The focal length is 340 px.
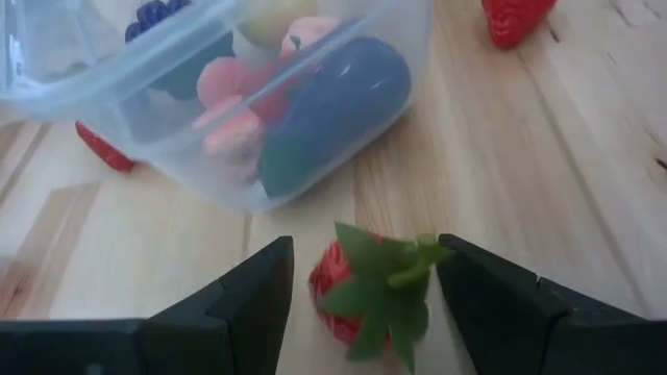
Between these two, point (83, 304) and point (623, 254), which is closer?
point (623, 254)

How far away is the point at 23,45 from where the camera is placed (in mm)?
77

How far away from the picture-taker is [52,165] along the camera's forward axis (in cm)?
19.9

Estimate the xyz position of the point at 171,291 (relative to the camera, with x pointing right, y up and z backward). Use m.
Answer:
(-0.063, -0.039, -0.129)

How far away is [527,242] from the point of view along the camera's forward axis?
10.2cm

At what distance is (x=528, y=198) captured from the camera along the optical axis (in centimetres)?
10.9

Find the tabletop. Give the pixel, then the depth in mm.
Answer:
[542, 198], 107 mm

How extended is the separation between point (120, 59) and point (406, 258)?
3.03 inches

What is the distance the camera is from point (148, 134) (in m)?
0.081

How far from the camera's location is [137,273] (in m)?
0.138

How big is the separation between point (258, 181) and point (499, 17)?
11.9 cm

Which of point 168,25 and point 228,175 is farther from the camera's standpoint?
point 228,175

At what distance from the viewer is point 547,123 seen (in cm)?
12.1

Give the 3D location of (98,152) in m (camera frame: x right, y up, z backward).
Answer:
(-0.120, 0.019, -0.170)

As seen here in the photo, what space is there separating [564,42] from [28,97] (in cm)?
17.5

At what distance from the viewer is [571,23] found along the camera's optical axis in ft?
0.465

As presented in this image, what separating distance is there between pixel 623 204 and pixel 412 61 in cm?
7.9

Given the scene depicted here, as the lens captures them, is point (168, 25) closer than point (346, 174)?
Yes

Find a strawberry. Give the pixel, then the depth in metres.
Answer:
(371, 286), 0.086 metres
